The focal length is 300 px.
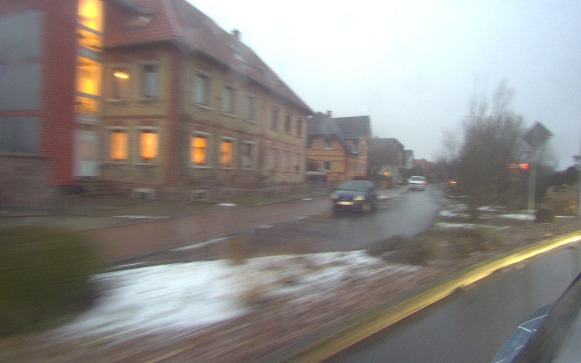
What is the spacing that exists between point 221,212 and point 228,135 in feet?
24.7

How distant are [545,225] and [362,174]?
35681mm

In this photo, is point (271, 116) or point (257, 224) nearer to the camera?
point (257, 224)

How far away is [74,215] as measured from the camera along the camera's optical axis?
30.3ft

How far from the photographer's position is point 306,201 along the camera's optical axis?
16730 mm

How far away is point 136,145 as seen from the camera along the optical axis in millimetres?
14423

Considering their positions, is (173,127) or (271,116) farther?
(271,116)

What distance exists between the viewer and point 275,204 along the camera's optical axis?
14.4m

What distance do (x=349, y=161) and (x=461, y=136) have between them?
28831mm

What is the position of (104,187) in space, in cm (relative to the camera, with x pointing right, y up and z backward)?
(-864, -43, -1424)

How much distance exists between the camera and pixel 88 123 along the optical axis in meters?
14.6

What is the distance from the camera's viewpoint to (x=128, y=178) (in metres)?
14.7

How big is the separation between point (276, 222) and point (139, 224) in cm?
402

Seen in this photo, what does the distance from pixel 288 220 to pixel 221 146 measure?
800cm

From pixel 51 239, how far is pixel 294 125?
2072cm

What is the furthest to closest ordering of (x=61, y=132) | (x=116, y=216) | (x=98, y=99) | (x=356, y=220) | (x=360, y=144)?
(x=360, y=144) > (x=98, y=99) > (x=61, y=132) > (x=356, y=220) > (x=116, y=216)

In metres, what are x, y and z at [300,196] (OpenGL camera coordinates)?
(0.80, -1.06, -18.00)

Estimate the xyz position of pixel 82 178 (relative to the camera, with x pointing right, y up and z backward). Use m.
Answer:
(-9.79, -0.02, -14.41)

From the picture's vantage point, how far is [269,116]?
21484mm

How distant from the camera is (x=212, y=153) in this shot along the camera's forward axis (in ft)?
53.0

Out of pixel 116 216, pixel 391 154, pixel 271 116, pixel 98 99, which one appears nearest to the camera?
pixel 116 216

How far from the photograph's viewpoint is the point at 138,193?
47.3 feet
